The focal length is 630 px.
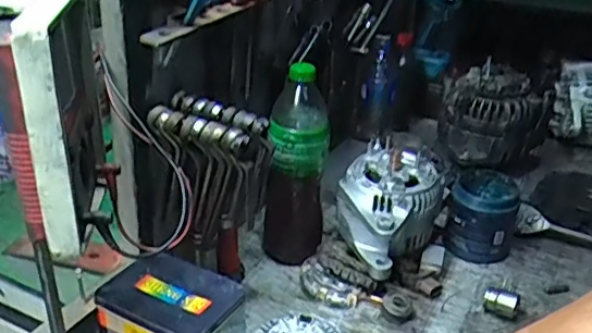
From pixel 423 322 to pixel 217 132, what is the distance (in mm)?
367

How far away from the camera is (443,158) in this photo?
3.573 feet

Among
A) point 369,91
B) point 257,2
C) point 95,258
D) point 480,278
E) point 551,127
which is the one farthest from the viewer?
point 551,127

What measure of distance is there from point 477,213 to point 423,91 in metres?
0.428

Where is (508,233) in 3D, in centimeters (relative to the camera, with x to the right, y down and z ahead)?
(29.7, 9.3, 87.9)

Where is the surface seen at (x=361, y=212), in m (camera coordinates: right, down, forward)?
(0.082, 0.058, 0.786)

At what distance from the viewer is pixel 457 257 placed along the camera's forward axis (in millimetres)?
905

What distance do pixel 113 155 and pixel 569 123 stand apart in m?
0.904

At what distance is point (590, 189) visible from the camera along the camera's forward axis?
104.7 centimetres

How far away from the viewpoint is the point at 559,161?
3.886 feet

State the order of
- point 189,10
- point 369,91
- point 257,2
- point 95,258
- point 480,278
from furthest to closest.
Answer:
point 369,91, point 95,258, point 480,278, point 257,2, point 189,10

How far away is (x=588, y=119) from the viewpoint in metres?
1.188

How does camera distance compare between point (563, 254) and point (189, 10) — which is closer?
point (189, 10)

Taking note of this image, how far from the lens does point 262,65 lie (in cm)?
81.4

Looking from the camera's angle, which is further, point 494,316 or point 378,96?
point 378,96

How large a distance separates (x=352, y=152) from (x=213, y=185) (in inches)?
20.19

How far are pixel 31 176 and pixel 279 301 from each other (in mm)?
437

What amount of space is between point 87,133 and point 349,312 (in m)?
0.418

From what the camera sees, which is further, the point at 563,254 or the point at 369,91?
the point at 369,91

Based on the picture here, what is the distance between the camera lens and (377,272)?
78.9 cm

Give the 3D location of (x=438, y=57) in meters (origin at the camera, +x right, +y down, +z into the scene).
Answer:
(0.264, -0.203, 1.170)

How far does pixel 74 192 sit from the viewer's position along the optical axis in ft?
1.511

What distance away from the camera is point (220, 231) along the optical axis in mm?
766
